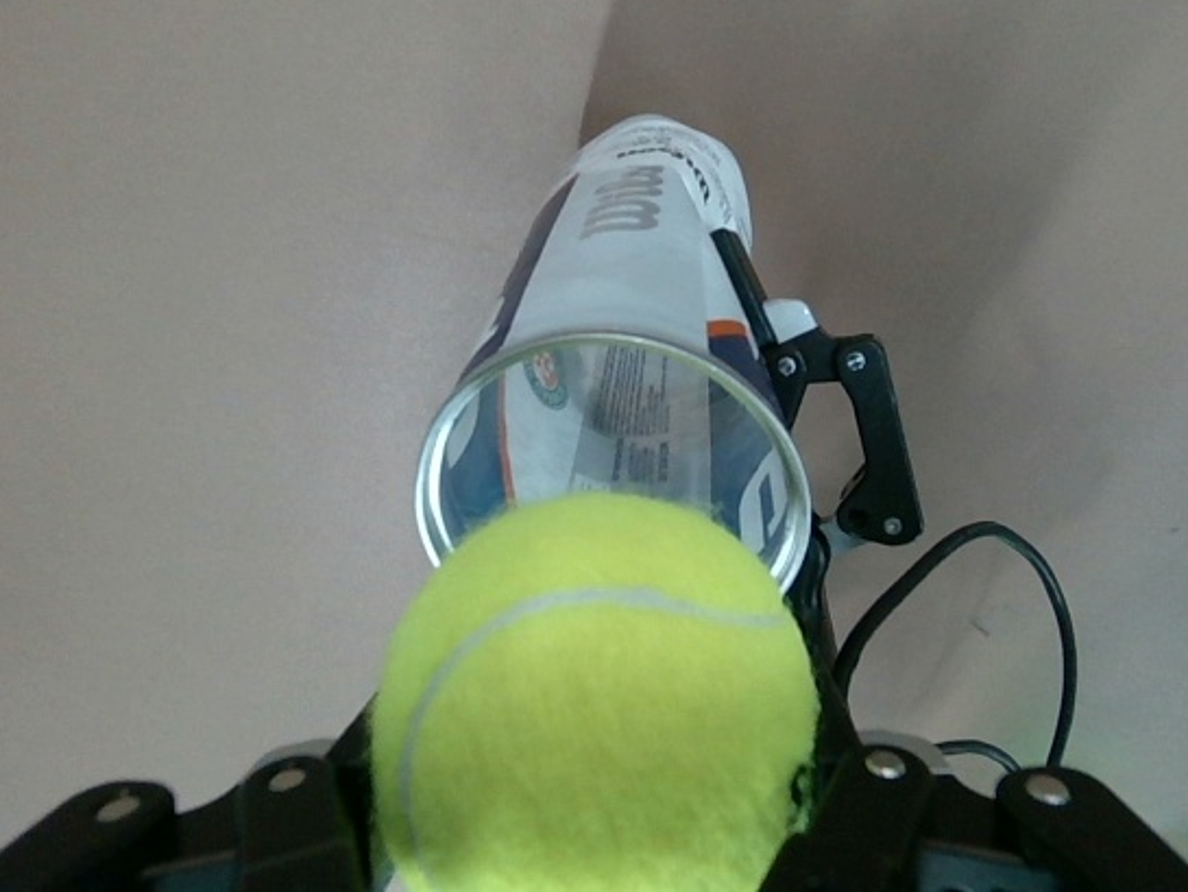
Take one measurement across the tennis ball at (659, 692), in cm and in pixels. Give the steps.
True span ≈ 6.0 cm
Edges: (380, 692), (814, 692)
Span in the image = 814 − 380 = 434 px
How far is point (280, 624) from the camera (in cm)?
48.1
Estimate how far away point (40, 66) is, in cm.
31.0
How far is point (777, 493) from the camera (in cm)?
16.2
